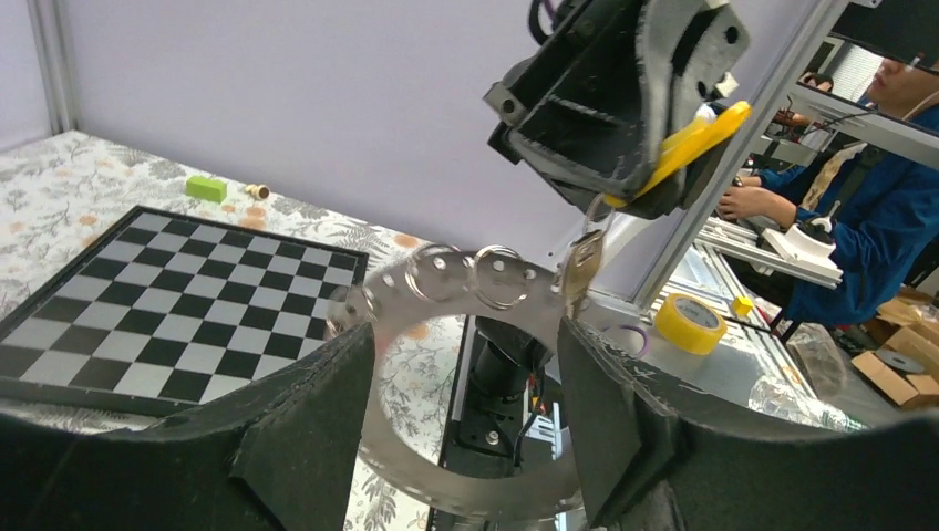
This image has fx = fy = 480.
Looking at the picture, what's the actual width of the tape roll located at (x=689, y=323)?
10.2cm
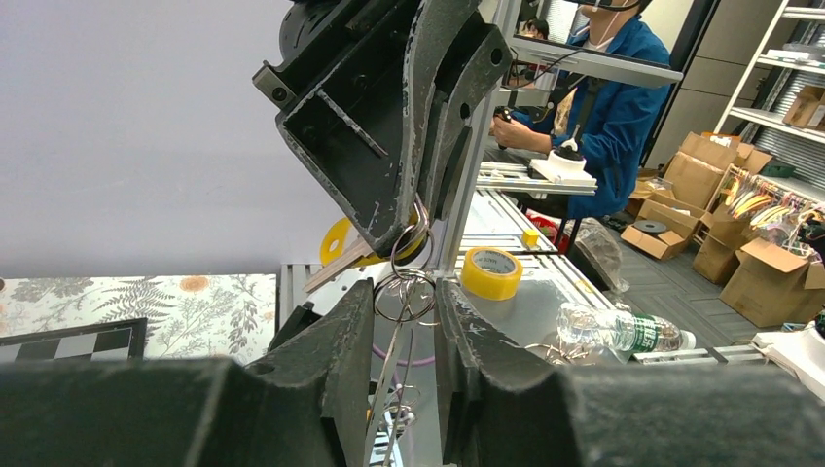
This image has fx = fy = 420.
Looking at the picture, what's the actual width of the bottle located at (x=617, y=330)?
6.1cm
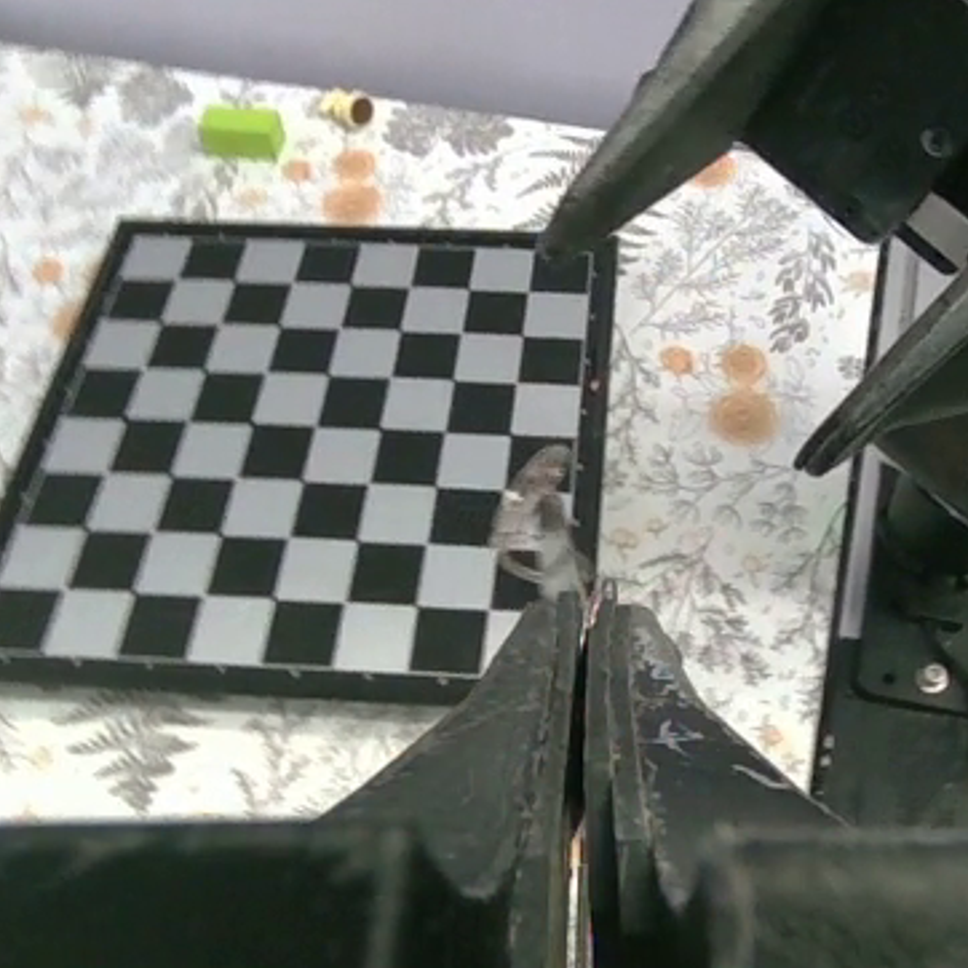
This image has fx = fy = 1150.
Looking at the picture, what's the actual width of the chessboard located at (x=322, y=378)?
31.3cm
